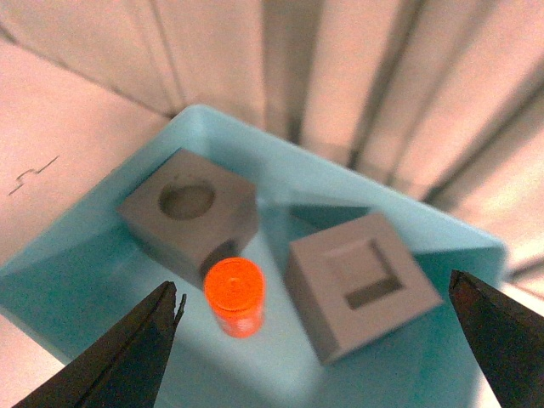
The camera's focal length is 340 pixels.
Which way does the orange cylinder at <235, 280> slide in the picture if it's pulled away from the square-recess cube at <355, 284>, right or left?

left

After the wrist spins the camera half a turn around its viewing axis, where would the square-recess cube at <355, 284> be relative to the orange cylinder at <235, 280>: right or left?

left

